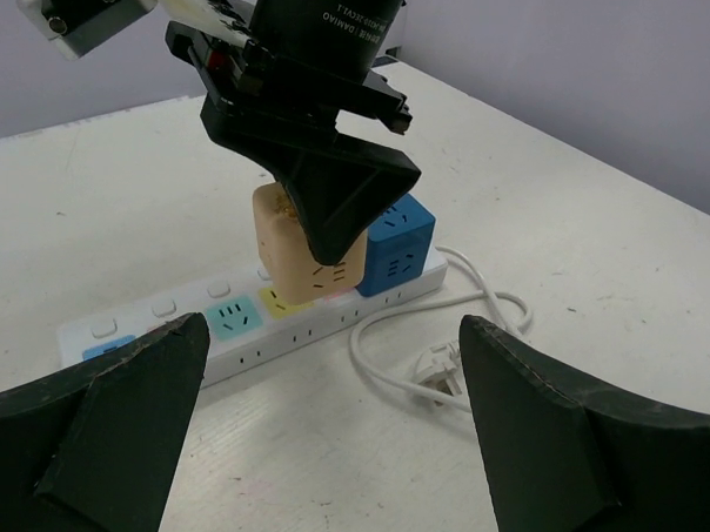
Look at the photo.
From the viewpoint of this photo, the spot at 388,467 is 29.9 cm away.
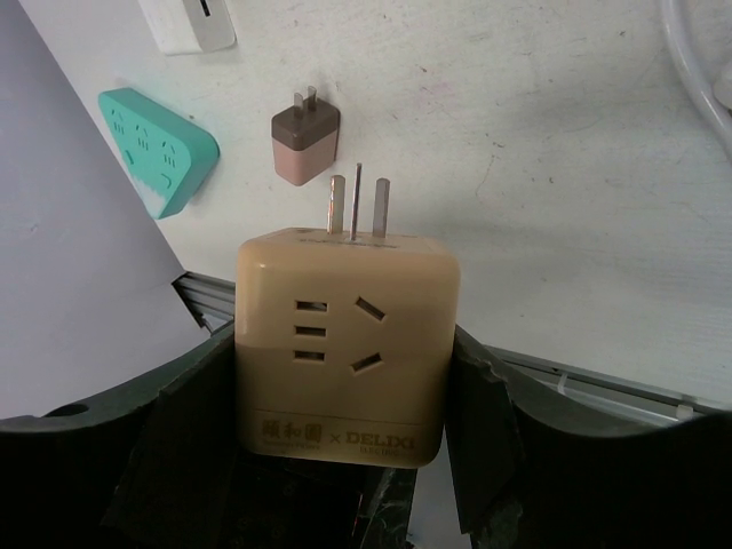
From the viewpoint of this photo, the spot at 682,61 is 16.9 cm away.
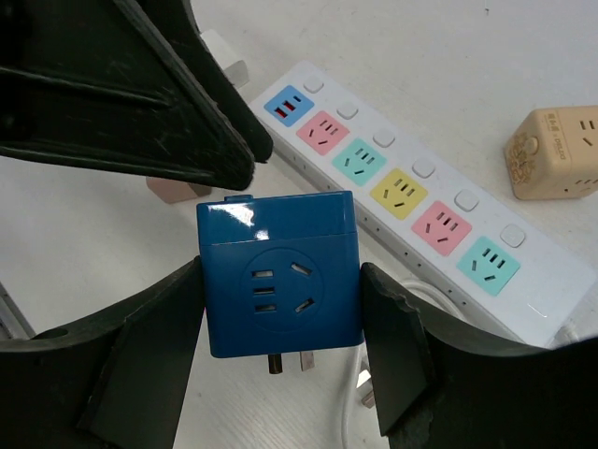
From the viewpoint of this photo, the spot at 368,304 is 13.1 cm away.
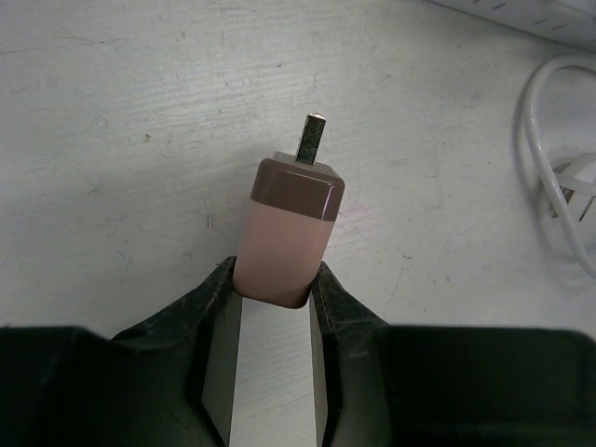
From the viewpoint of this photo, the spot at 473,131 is 20.6 cm away.
